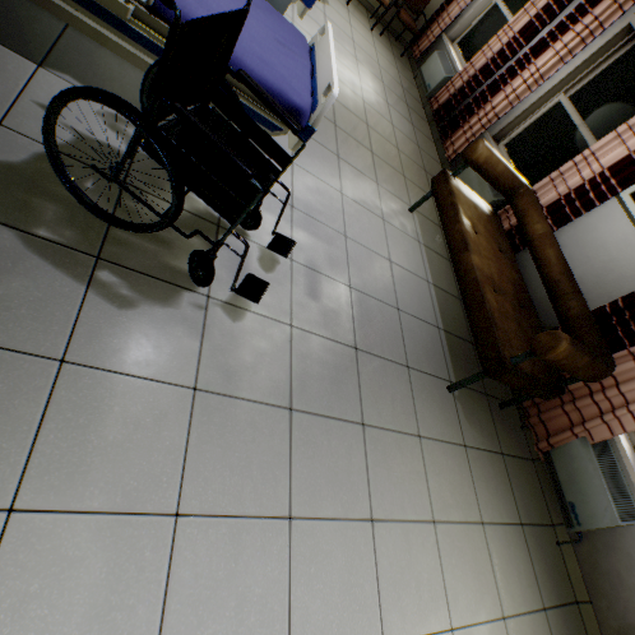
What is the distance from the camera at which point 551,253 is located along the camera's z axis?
135 inches

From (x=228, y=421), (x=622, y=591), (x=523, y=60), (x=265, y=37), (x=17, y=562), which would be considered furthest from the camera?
(x=523, y=60)

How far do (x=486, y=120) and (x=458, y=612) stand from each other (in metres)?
5.01

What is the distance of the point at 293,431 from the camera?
6.73ft

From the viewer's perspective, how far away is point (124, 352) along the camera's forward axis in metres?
1.74

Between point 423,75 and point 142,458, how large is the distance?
6969mm

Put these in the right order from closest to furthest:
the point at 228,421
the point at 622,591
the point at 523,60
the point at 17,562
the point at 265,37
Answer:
the point at 17,562 < the point at 228,421 < the point at 265,37 < the point at 622,591 < the point at 523,60

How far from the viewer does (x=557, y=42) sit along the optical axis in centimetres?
435

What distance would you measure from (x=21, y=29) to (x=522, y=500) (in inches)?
168

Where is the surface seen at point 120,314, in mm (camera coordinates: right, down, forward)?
(-821, -15, 1802)

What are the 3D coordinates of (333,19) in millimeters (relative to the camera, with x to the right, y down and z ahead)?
(242, -4032, 5484)

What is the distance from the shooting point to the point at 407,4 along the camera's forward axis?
6.67m

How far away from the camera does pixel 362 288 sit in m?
2.99

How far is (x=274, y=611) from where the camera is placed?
1617 mm

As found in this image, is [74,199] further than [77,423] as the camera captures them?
Yes

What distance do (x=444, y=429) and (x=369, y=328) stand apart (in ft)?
2.92

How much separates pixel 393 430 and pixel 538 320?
1.90 meters

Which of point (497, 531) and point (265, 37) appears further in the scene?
point (497, 531)

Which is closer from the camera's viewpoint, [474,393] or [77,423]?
[77,423]

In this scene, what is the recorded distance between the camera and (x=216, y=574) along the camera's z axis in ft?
5.11

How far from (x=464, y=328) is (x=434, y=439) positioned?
1391mm

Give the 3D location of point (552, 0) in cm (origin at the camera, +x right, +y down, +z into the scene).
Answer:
(280, -376, 458)

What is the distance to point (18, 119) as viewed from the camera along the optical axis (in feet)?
6.36
